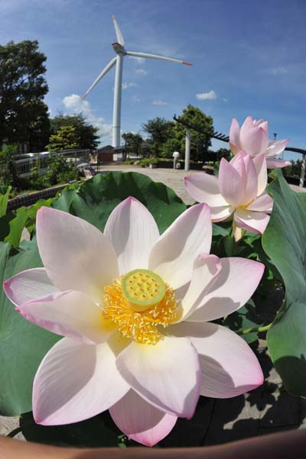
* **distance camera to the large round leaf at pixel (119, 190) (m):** 1.21
